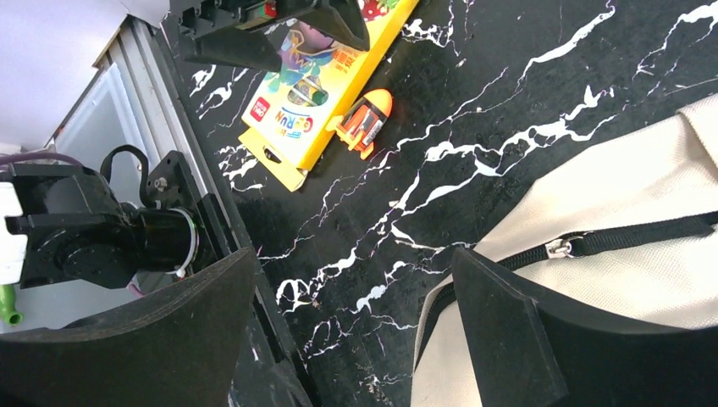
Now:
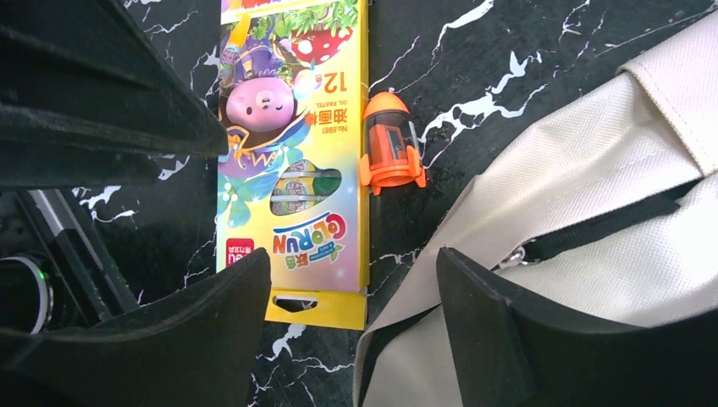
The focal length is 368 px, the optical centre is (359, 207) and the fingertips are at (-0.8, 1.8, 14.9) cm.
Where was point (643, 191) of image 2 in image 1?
[684, 212]
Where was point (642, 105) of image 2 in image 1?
[695, 143]
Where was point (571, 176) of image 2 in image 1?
[618, 192]
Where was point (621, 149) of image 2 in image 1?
[671, 176]
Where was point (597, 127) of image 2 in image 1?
[648, 156]
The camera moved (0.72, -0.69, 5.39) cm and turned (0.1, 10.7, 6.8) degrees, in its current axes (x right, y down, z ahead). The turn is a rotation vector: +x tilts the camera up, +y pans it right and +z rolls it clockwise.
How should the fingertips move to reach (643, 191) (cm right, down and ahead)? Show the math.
Match in image 1: (684, 212)
Lens distortion: small
With the camera's turn undone = (684, 212) rotated by (-0.1, -10.7, -6.8) degrees = (577, 182)
Shift in x = 577 − 643 = -66 px
Pixels from centre = 577 − 359 = 218 px
Depth = (focal length × move right − pixels from centre × move ahead) ÷ shift = (368 × 0.72 − 218 × 5.39) ÷ (-66) = (264.96 − 1175.02) ÷ (-66) = -910.06 ÷ (-66) = 13.8 cm
Right of the camera ≈ 10.8 cm
Down from the camera ≈ -0.6 cm
Offset = (right, down, depth) − fingertips = (10.8, -0.6, 13.8) − (-0.8, 1.8, 14.9) = (11.6, -2.4, -1.1) cm
Between the fingers? no
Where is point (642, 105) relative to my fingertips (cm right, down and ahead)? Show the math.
Match in image 1: (695, 143)
Lens distortion: small
With the camera's turn undone = (695, 143) rotated by (-0.1, -10.7, -6.8) degrees = (578, 121)
Shift in x = 578 − 642 = -64 px
Pixels from centre = 578 − 359 = 219 px
Depth = (focal length × move right − pixels from centre × move ahead) ÷ shift = (368 × 0.72 − 219 × 5.39) ÷ (-64) = (264.96 − 1180.41) ÷ (-64) = -915.45 ÷ (-64) = 14.3 cm
Right of the camera = (x − centre x) × depth ÷ focal length = (642 − 359) × 14.3 ÷ 368 = 11.0 cm
Down from the camera = (y − centre y) × depth ÷ focal length = (105 − 207) × 14.3 ÷ 368 = -4.0 cm
Offset = (right, down, depth) − fingertips = (11.0, -4.0, 14.3) − (-0.8, 1.8, 14.9) = (11.8, -5.8, -0.6) cm
Between the fingers? no
